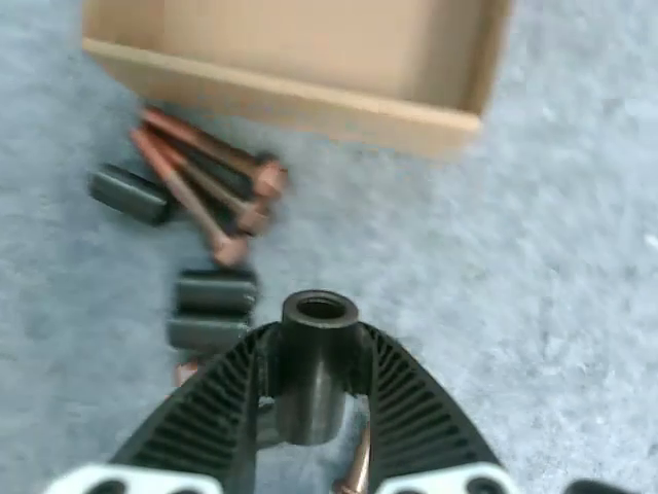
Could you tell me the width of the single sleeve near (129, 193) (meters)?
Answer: 0.017 m.
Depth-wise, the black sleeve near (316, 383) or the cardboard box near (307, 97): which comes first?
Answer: The black sleeve.
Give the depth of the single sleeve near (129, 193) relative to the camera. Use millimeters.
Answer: 206 mm.
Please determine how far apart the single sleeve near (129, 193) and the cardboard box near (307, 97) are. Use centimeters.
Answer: 9.5 cm.
